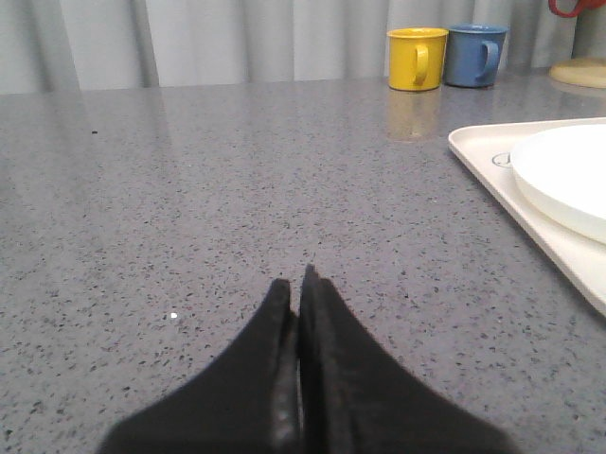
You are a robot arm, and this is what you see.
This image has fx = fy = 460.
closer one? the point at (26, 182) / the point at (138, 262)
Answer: point at (138, 262)
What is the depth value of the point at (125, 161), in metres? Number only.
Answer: 0.423
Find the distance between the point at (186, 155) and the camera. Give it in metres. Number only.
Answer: 0.429
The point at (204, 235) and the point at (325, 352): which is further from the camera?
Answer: point at (204, 235)
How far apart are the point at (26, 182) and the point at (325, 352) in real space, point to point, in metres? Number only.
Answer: 0.389
